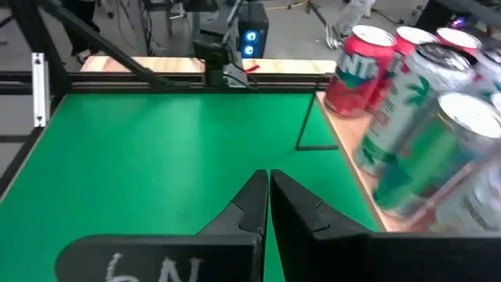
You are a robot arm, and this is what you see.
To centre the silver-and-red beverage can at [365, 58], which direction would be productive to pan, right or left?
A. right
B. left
A. right
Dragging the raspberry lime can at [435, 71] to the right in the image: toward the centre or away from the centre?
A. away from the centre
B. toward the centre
A. away from the centre
